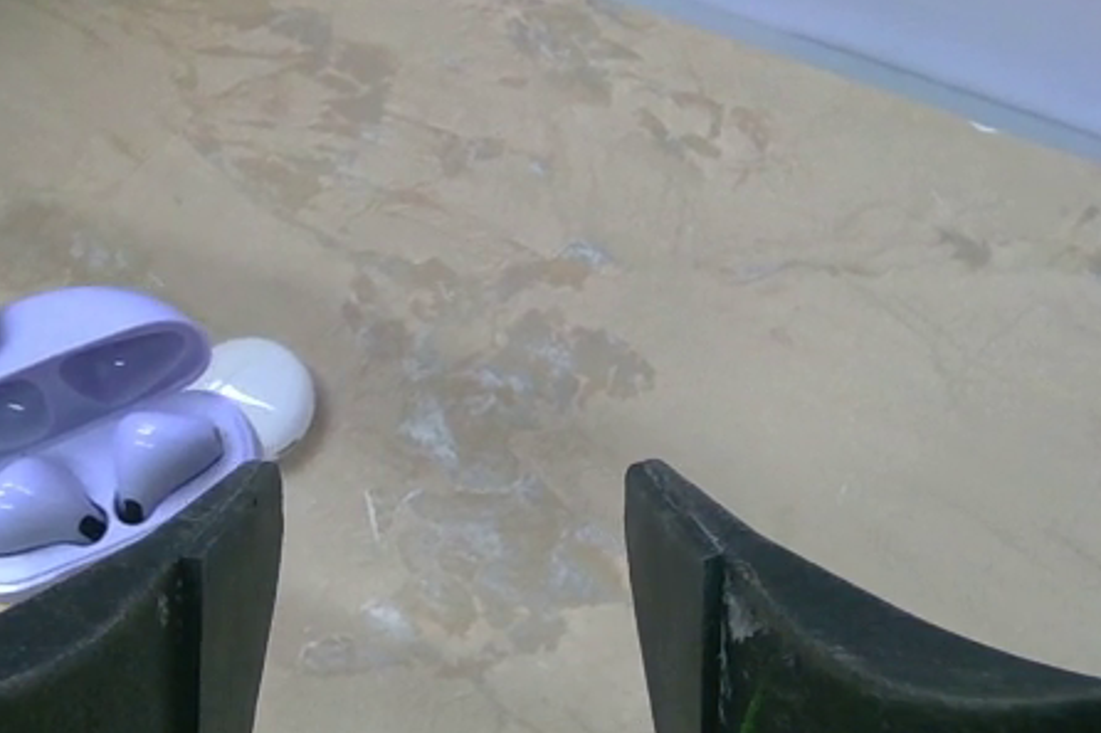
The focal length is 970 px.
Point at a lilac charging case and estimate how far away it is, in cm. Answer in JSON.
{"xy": [80, 359], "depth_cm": 14.6}
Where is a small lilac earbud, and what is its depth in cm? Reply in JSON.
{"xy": [35, 507], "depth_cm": 14.2}
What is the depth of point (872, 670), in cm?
7.1
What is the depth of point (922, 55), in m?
0.45
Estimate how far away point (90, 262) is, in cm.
40.2
